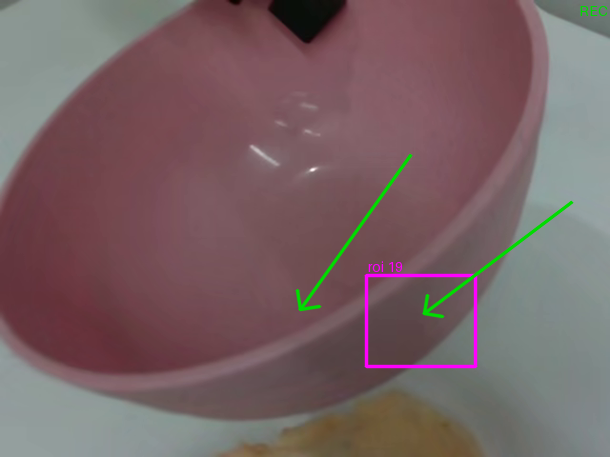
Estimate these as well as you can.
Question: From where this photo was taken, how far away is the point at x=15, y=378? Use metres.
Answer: 0.283

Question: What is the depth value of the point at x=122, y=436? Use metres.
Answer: 0.252

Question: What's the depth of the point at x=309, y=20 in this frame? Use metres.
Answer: 0.243

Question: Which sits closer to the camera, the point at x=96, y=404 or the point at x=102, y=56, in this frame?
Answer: point at x=96, y=404

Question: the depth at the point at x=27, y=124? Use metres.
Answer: 0.425

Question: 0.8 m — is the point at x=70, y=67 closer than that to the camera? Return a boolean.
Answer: True

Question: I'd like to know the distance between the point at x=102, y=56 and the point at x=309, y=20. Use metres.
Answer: 0.284

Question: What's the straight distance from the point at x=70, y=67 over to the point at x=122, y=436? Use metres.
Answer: 0.325

